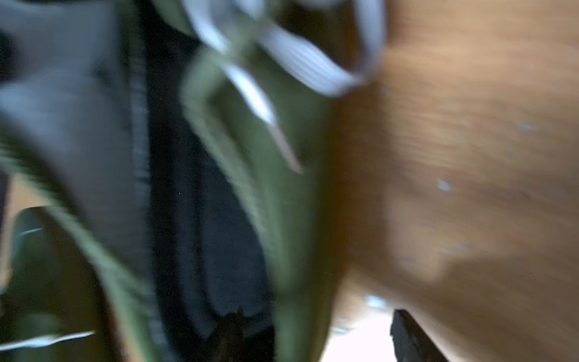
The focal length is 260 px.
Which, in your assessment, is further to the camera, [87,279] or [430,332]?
[87,279]

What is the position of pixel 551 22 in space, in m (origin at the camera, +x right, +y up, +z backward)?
(0.090, 0.051, -0.083)

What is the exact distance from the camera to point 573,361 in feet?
0.262

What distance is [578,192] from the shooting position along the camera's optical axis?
0.261ft

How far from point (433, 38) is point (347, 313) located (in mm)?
119

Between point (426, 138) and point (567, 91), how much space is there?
45 millimetres

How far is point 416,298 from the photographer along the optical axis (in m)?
0.107

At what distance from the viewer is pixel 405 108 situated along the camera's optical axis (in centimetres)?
11.0

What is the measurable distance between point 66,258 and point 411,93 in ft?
1.008

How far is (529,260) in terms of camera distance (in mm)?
86

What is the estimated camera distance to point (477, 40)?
9.5cm

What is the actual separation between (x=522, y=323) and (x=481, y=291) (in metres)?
0.014

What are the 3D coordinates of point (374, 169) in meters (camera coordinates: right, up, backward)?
(0.039, 0.005, -0.117)

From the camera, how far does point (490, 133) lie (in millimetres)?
93

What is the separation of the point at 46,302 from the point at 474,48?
0.332 meters

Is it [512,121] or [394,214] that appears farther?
[394,214]

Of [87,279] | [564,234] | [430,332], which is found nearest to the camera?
[564,234]

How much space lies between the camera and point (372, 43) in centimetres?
10.9

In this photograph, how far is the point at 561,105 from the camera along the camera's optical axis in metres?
0.082

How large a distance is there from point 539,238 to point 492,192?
0.019m

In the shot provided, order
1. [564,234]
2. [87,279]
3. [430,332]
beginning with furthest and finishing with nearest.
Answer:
[87,279], [430,332], [564,234]

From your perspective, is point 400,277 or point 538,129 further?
point 400,277

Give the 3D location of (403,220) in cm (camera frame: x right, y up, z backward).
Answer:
(4.9, -1.6, -11.0)
